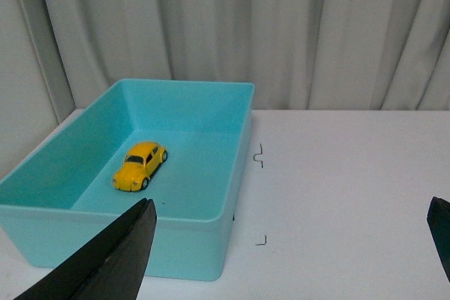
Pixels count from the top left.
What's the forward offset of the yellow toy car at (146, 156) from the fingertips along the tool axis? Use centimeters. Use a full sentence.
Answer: Along the gripper's pointing direction, the yellow toy car at (146, 156) lies ahead of the fingertips by 32.2 centimeters.
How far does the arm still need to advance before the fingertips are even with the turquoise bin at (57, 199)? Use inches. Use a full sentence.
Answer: Depth-wise, along the approach, the turquoise bin at (57, 199) lies in front of the fingers by 9.3 inches.
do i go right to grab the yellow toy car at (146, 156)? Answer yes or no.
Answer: No.
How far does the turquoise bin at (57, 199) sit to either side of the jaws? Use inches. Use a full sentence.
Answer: The arm's lateral step to align the jaws with the turquoise bin at (57, 199) is 9.9 inches to the left.
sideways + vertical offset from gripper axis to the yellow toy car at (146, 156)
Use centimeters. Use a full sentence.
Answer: The in-plane displacement from the gripper axis to the yellow toy car at (146, 156) amounts to 16.5 centimeters to the left and 20.6 centimeters down.
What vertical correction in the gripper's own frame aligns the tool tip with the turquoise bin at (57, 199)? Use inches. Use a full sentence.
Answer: The up/down move of the end effector in its own frame that lines it up with the turquoise bin at (57, 199) is 8.3 inches down.
